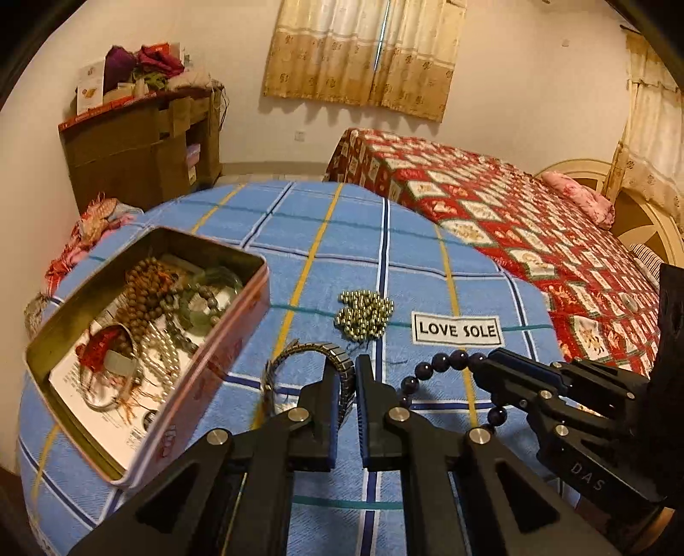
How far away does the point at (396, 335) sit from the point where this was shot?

22.6 cm.

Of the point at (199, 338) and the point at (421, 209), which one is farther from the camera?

The point at (421, 209).

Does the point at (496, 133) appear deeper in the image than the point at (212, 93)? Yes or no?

Yes.

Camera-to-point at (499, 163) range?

133.9 cm.

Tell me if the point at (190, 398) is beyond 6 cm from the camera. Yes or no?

Yes.

